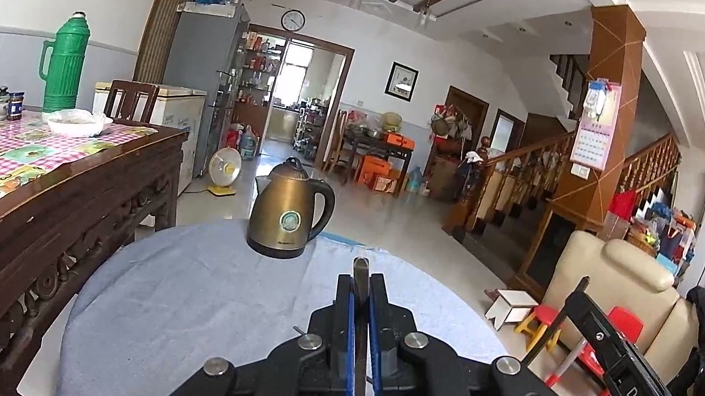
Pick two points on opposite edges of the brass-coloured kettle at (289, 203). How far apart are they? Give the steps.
Physical size: about 22.6 cm
Edge pixels: (252, 248), (310, 178)
Size in pixels = sqrt((310 - 252)^2 + (248 - 178)^2) = 91 px
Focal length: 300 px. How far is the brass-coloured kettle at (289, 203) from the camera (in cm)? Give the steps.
Depth = focal length * physical size / size in pixels = 300 * 22.6 / 91 = 74.5 cm
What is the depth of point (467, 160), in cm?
309.7
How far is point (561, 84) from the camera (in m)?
4.005
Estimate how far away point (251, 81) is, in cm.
418.1
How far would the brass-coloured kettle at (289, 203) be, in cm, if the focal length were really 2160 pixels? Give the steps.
Depth = focal length * physical size / size in pixels = 2160 * 22.6 / 91 = 536.4 cm
